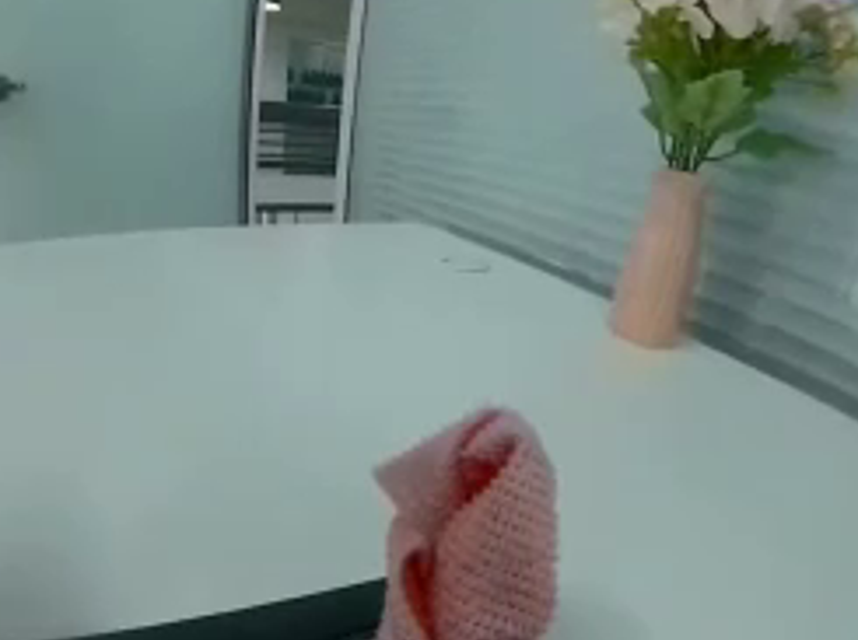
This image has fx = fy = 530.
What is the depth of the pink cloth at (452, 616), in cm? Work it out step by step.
Physical size ≈ 3.6 cm
Edges: (382, 618), (554, 615)
Size in pixels = √((554 − 382)² + (618 − 615)²) = 172 px
Distance = focal length × physical size / size in pixels = 530 × 3.6 / 172 = 11.1 cm
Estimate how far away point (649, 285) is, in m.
0.36
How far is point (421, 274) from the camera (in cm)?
47.3
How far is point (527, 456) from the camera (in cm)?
10.9
